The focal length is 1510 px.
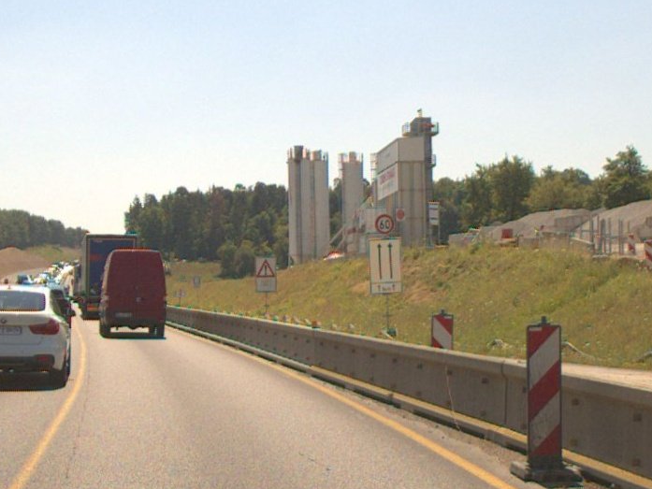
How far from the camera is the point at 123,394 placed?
2151 centimetres

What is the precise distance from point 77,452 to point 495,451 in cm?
394

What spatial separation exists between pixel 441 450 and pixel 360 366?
8641 millimetres

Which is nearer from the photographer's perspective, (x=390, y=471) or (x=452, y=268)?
(x=390, y=471)

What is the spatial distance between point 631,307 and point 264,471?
34.2 m

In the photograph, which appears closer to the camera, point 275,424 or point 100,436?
point 100,436

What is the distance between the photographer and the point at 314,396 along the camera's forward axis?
2094cm

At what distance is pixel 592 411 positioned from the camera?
12758mm

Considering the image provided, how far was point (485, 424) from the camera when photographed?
1577 cm

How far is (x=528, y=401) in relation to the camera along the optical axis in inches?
573

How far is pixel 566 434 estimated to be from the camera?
13.4m

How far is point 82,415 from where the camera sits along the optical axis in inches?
704

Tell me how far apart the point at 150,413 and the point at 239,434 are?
268 cm

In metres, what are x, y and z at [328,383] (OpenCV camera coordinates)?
(0.04, 2.13, 24.19)

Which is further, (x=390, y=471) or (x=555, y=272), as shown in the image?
(x=555, y=272)

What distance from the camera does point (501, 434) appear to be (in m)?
15.2

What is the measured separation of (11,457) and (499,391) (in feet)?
16.8

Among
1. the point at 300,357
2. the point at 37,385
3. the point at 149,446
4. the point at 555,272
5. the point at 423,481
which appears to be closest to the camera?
the point at 423,481

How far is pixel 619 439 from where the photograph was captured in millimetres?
12133

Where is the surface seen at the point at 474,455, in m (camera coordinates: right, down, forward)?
(1.36, 1.85, 13.93)

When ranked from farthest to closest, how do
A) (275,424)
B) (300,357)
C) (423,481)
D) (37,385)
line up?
(300,357) > (37,385) > (275,424) > (423,481)

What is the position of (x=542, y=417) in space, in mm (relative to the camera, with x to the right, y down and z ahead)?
(1767, 1356, 12487)

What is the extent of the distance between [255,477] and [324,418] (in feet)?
18.3
